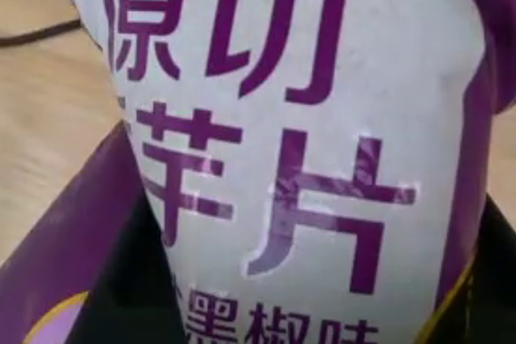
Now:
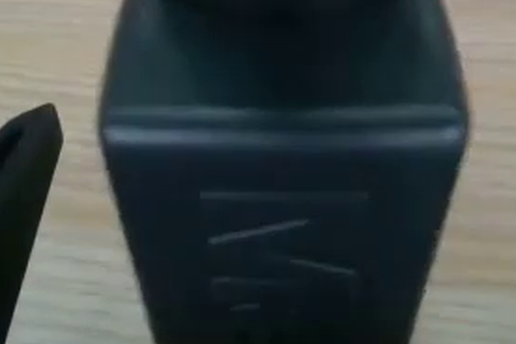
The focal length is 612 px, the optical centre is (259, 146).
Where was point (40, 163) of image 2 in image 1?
on the gripper
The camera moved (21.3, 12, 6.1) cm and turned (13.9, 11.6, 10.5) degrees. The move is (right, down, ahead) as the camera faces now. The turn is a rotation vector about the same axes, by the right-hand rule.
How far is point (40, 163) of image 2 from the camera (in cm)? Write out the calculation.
Match in image 1: it moves with the camera, so can't triangulate
Depth by eye ≈ 10.5 cm
